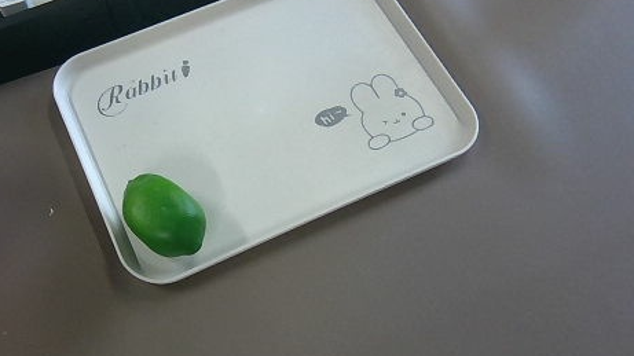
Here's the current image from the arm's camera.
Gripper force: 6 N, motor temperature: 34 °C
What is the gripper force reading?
6 N
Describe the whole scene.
A pale tray sits at an angle on a plain grey-brown surface, with a smooth green fruit resting in its lower left corner. The tray is printed with the word "Rabbit" and a cartoon rabbit saying "hi". A dark object is partly visible at the top left edge of the photo.
Could you tell me the width of the cream tray at <264, 103>? Answer in inches.
~12.2 inches
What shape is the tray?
It is a rectangle with rounded corners.
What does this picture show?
It shows a green lime-like fruit on a pale tray decorated with a cartoon rabbit.
